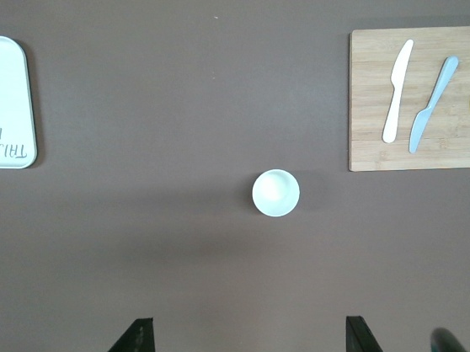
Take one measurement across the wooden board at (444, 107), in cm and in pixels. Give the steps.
Physical span: about 24.0 cm
Edges: (442, 27), (446, 167)
Apparent span = sqrt((446 - 442)^2 + (167 - 27)^2) = 140 px
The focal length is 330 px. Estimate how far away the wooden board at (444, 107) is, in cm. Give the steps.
Depth = focal length * physical span / apparent span = 330 * 24.0 / 140 = 56.6 cm
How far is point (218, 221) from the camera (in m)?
0.61
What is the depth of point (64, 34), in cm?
54.3
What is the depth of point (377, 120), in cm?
57.2
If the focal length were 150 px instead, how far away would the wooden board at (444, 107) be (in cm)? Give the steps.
Depth = focal length * physical span / apparent span = 150 * 24.0 / 140 = 25.7 cm
